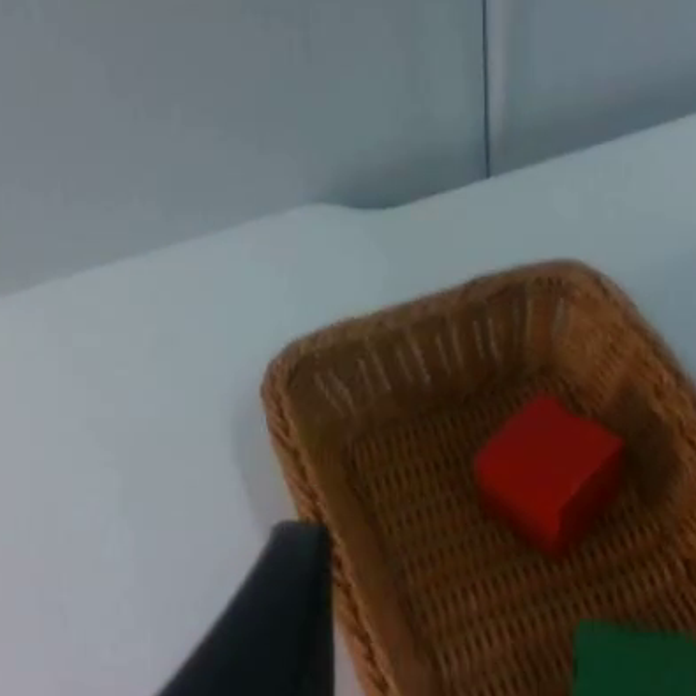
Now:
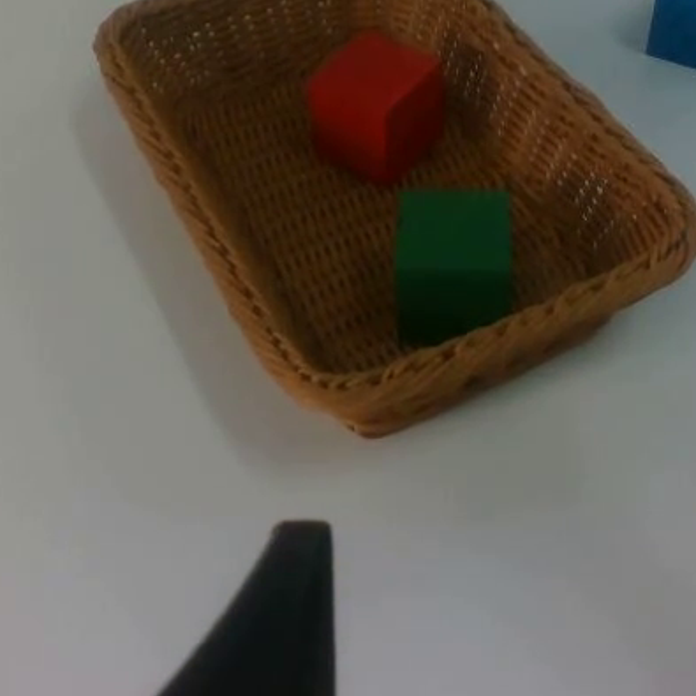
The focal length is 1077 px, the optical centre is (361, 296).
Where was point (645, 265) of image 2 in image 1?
out of view
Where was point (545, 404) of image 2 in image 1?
out of view
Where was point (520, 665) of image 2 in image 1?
out of view
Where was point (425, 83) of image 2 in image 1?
[603, 465]
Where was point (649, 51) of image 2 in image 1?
out of view
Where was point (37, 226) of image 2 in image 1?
[192, 563]
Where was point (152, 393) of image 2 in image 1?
out of view
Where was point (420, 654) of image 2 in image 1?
out of view
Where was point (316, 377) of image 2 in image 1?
out of view
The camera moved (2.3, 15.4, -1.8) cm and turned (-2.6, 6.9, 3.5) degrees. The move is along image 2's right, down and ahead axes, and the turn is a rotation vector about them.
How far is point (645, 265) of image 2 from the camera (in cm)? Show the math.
In image 1: out of view, so can't triangulate
Depth ≈ 43.4 cm
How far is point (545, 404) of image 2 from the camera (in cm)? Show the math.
In image 1: out of view, so can't triangulate
Depth ≈ 47.4 cm
